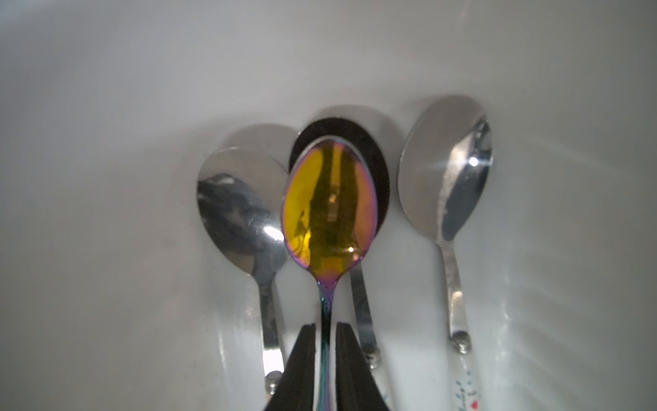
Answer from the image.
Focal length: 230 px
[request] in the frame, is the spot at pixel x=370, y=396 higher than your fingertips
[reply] no
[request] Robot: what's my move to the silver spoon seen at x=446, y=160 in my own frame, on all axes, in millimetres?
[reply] right 42, up 65 and forward 18
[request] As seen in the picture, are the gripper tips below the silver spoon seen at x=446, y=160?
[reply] yes
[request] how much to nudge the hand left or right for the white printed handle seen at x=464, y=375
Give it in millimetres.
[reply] right 61
